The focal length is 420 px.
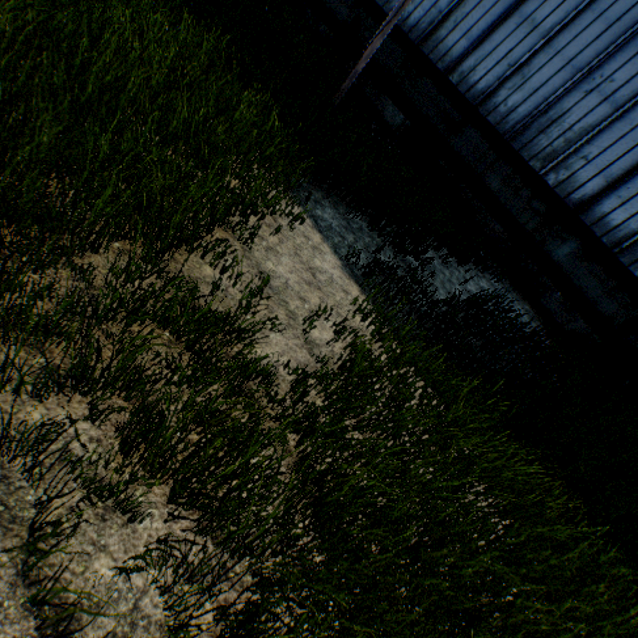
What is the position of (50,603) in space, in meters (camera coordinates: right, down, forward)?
(-1.23, 1.30, 1.79)

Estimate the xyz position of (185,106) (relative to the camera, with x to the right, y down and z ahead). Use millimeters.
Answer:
(-1692, -2649, 5235)

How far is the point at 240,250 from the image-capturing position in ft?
16.0

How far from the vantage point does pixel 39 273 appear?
9.95 feet

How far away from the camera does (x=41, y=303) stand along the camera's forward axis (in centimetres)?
290

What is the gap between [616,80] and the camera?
1194 cm

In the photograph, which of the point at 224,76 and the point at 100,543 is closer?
the point at 100,543

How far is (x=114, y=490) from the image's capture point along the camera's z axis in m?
2.48

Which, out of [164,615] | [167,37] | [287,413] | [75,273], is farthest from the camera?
[167,37]

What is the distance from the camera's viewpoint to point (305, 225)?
637 cm

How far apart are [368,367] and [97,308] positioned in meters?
2.89

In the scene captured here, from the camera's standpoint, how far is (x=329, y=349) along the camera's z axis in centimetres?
485

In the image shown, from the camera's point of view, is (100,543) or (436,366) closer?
(100,543)

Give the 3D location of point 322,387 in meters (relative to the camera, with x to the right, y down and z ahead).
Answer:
(0.02, 0.69, 4.18)

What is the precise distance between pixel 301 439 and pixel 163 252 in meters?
2.02

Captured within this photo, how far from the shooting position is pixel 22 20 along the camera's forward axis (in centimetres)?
420

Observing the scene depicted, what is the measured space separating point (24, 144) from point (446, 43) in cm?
1415

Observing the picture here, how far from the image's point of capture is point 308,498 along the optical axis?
3314 mm

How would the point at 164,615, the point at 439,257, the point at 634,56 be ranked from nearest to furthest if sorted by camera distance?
the point at 164,615 → the point at 439,257 → the point at 634,56

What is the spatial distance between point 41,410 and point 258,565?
5.76ft

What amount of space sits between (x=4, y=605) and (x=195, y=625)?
93 cm

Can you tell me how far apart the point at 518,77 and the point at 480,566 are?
44.6 ft

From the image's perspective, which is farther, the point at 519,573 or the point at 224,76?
the point at 224,76
